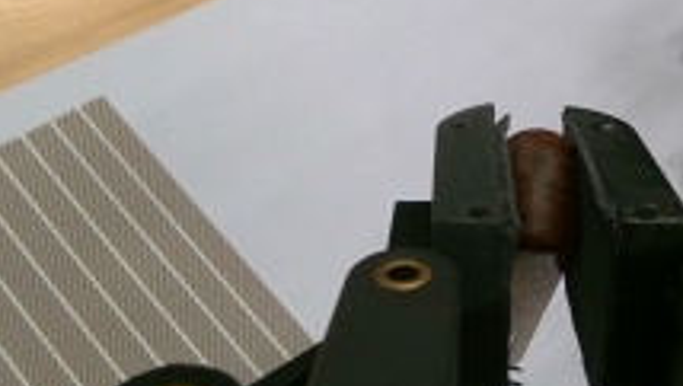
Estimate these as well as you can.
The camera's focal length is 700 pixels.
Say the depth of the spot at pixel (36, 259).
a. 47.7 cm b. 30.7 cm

b.

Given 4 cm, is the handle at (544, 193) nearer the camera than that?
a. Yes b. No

b.

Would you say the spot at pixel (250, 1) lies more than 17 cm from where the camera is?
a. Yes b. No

a.

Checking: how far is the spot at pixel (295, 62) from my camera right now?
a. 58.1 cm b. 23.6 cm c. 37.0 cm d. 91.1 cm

c.

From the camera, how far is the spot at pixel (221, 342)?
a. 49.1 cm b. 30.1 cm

b.

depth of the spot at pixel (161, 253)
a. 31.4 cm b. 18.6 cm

a.

